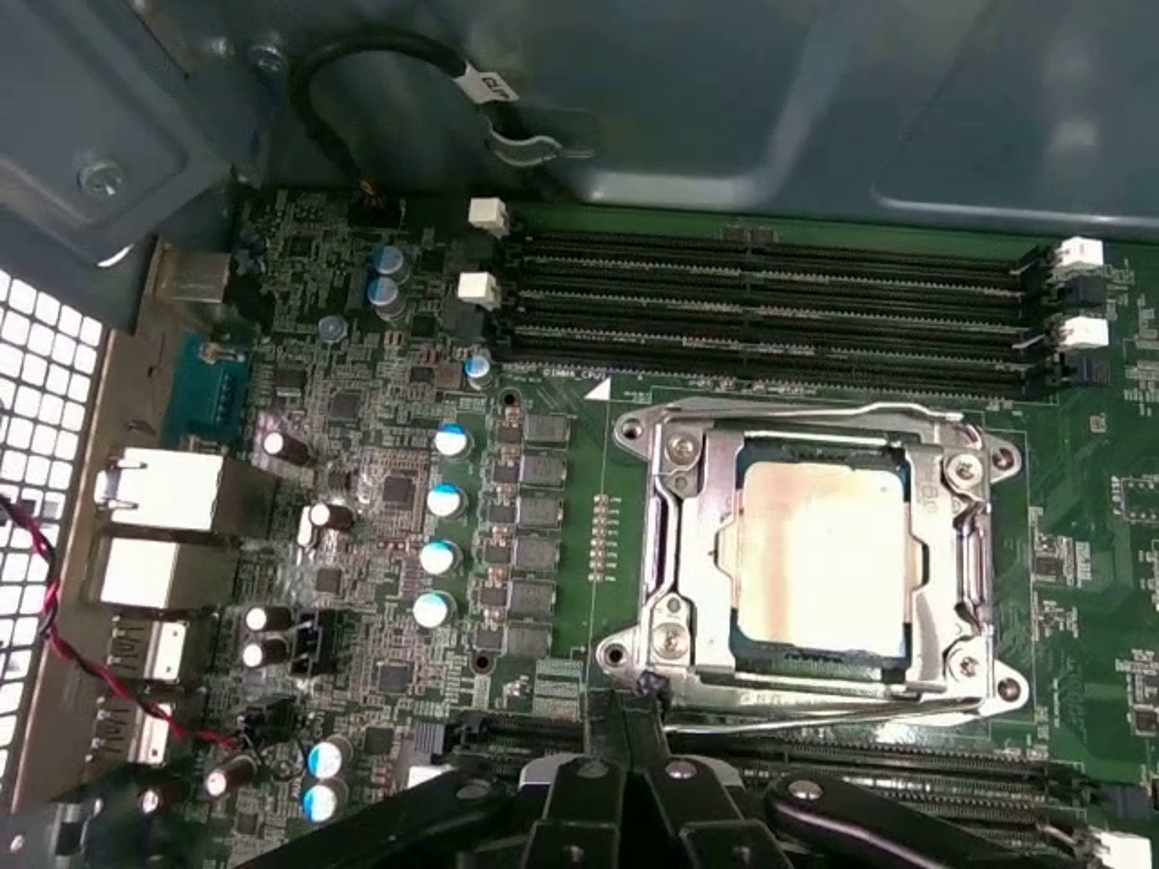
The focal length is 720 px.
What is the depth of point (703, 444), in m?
0.180
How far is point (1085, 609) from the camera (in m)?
0.175
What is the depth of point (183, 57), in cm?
12.8
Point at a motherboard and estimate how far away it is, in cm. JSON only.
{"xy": [493, 397], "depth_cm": 18.9}
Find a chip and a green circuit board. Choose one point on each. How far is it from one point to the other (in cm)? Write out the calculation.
Chip: pixel (540, 429), depth ≈ 18.1 cm
Green circuit board: pixel (364, 397), depth ≈ 19.0 cm
Gap in the image plane ≈ 4.8 cm
Depth gap = 19.0 - 18.1 = 0.9 cm
Total distance = √(gap in the image plane² + depth gap²) = √(4.8² + 0.9²) = 4.9 cm
